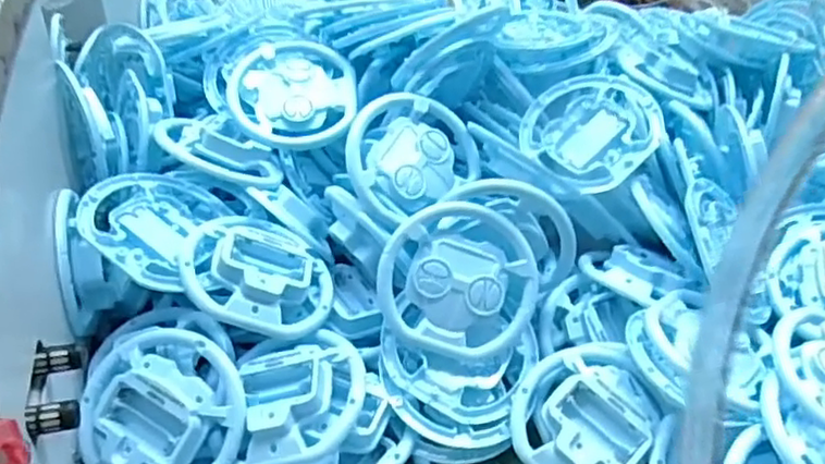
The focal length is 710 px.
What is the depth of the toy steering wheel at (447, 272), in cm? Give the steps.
Edge pixels: (376, 281), (539, 281)
Real span ≈ 10.9 cm
Span in pixels = 539 - 376 = 163 px
Distance from the camera = focal length · real span / span in pixels = 710 · 10.9 / 163 = 47.5 cm
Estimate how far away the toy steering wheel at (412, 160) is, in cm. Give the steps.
Edge pixels: (352, 187), (464, 123)
Real span ≈ 9.3 cm
Span in pixels = √((464 - 352)² + (187 - 123)²) = 129 px
Distance from the camera = focal length · real span / span in pixels = 710 · 9.3 / 129 = 51.2 cm
